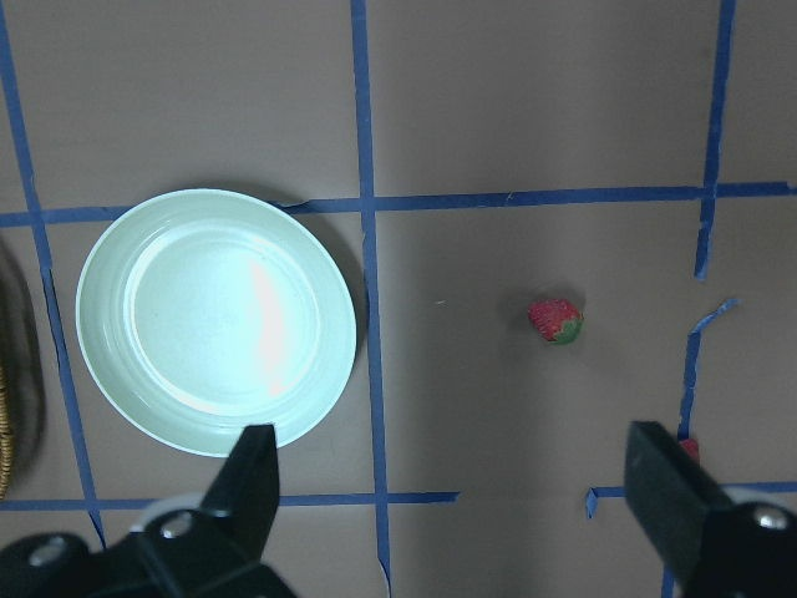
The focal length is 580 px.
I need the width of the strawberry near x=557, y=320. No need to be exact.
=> Something like 3 cm.
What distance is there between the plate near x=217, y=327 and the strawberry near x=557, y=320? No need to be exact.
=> 24 cm
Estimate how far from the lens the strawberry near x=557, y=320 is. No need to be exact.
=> It's 40 cm away.
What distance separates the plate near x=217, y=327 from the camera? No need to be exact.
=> Its depth is about 43 cm.
